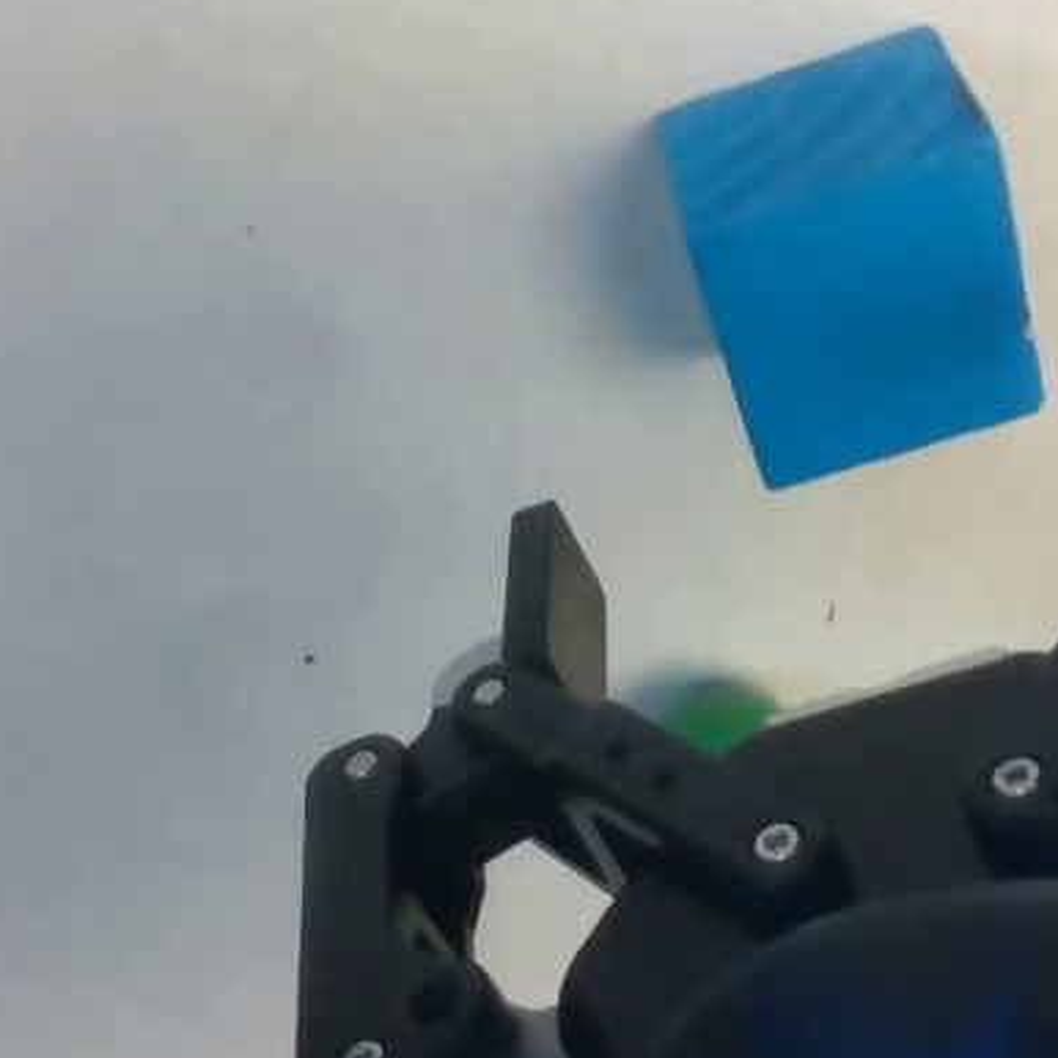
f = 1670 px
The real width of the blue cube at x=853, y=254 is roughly 49 mm.
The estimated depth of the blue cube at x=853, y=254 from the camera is 258 mm.
